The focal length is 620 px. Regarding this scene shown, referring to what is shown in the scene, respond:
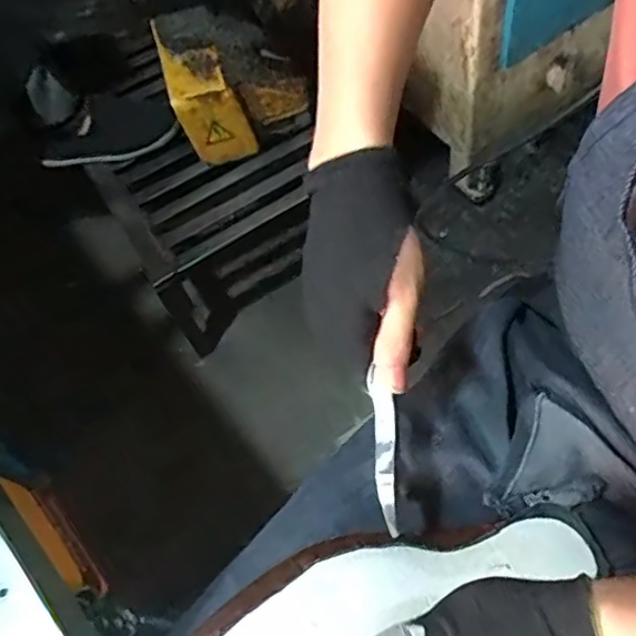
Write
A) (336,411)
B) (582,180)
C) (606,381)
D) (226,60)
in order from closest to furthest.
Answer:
(582,180), (606,381), (226,60), (336,411)

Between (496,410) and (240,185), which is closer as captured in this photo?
(496,410)

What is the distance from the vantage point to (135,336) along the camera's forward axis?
50.60 inches

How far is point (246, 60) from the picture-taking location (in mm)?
1126

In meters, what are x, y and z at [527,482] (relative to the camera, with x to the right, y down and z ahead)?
(0.143, 0.112, 0.400)

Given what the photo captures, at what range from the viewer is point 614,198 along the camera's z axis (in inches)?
12.59

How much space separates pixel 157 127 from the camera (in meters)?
1.305

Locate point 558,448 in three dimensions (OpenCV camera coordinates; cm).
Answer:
(16.6, 9.1, 40.6)

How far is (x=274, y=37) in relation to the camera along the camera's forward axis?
118.9 cm

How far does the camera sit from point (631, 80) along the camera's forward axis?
0.913ft

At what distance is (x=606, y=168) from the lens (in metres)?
0.315

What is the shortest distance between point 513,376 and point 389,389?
125 millimetres

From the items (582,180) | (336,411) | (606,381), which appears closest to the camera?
(582,180)

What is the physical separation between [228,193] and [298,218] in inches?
9.39

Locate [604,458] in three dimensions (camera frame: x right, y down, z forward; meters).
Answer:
(0.197, 0.097, 0.401)

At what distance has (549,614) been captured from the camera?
315 mm

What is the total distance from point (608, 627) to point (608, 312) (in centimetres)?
18.2

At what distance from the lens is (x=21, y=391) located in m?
1.186

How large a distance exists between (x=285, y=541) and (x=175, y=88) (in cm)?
88.3

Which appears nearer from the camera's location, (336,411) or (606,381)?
(606,381)

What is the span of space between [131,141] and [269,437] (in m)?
0.614

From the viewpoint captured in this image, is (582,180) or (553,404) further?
(553,404)

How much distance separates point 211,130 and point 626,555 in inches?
37.72
